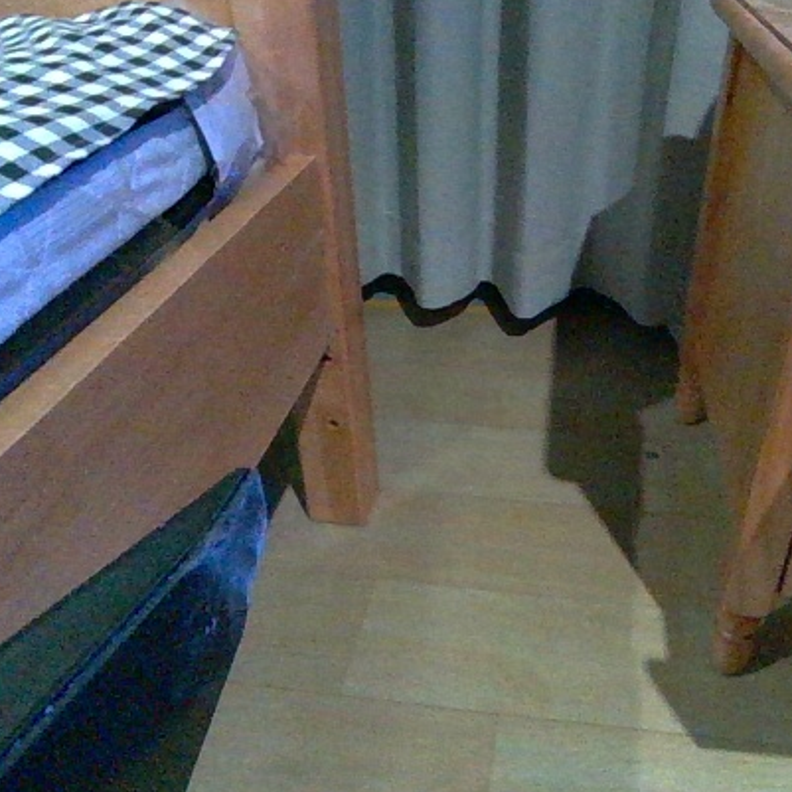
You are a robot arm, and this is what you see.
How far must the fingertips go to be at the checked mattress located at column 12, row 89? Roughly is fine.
About 0.38 m.

